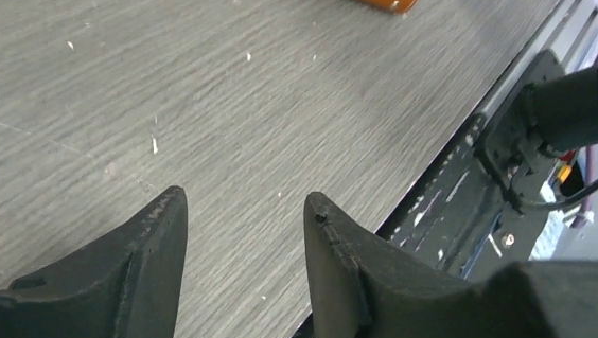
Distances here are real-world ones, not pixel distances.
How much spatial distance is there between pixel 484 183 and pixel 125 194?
27.4 cm

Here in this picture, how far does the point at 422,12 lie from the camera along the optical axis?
37.0 centimetres

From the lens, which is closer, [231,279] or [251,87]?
[231,279]

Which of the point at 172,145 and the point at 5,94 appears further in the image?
the point at 172,145

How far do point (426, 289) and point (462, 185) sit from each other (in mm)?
295

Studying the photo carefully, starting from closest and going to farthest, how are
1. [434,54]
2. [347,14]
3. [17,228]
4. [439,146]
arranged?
[17,228], [347,14], [439,146], [434,54]

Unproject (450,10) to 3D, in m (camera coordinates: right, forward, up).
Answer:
(0.127, 0.397, 0.136)

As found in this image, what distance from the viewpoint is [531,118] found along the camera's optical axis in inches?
15.72

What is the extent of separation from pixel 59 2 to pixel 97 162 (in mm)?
74

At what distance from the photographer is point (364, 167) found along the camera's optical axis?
0.944 feet

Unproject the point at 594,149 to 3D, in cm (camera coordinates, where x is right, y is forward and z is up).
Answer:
(27.9, 46.5, 1.9)

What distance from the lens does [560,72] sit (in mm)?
480

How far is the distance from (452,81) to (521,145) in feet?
0.25

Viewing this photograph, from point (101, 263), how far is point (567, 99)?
0.40 metres

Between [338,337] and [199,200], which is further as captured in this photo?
[199,200]

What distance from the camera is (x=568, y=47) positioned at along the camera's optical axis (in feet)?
1.75

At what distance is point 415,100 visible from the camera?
1.104 ft

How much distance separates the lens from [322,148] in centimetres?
27.0

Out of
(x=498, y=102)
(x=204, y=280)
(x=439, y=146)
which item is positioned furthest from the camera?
(x=498, y=102)

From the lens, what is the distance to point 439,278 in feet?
0.26

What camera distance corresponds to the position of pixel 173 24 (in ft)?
0.73

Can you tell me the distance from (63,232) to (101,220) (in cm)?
1.6

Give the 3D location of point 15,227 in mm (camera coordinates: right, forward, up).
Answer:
(-107, 163, -22)
